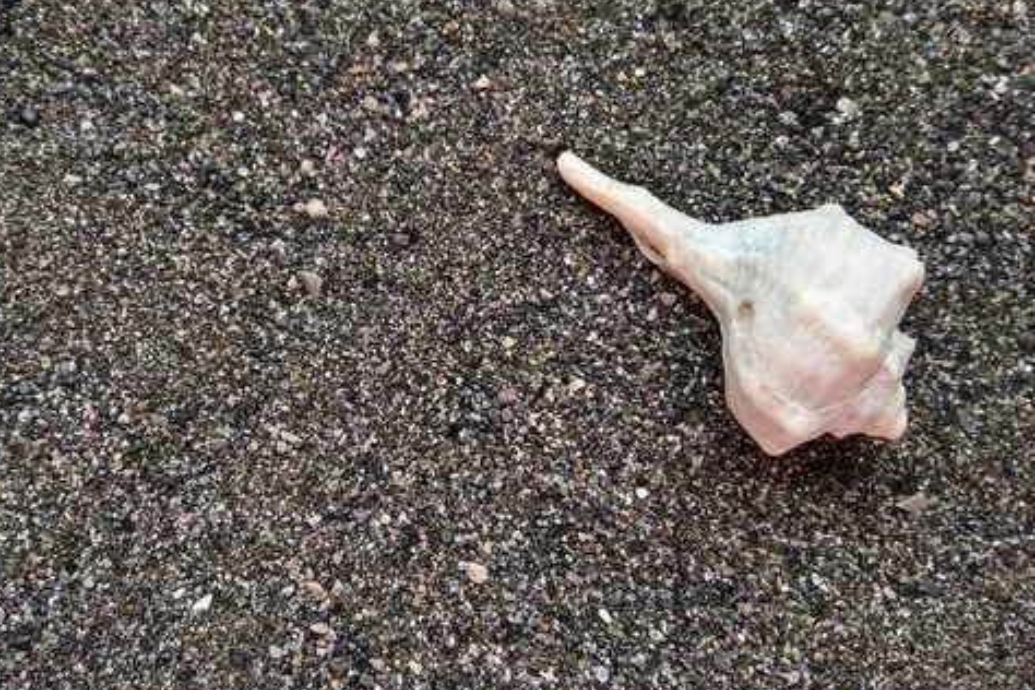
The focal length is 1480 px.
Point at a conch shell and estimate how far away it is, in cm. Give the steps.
Pixel: (784, 311)
Edge pixels: (566, 153), (907, 415)
Size in pixels = sqrt((907 - 566)**2 + (415 - 153)**2) = 430 px
True size ~ 6.4 cm
Distance = focal length * true size / size in pixels = 1480 * 6.4 / 430 = 22.0 cm
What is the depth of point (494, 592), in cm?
22.9
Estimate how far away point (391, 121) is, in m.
0.237
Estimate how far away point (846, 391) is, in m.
0.217
